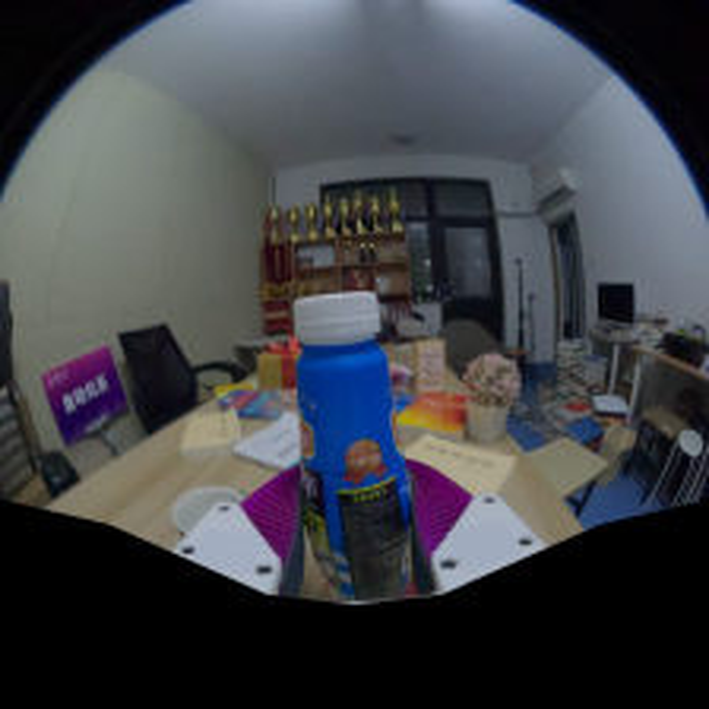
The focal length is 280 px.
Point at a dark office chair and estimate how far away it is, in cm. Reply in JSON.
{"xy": [156, 368], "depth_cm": 130.3}
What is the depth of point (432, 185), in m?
3.076
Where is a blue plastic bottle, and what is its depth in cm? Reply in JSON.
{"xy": [349, 444], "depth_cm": 9.6}
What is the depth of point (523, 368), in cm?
315.0
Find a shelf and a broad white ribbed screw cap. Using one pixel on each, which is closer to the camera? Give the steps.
Shelf: at (343, 267), depth ≈ 325.8 cm
Broad white ribbed screw cap: at (337, 318), depth ≈ 9.6 cm
Depths: 9.6 < 325.8
Answer: broad white ribbed screw cap
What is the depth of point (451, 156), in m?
2.893
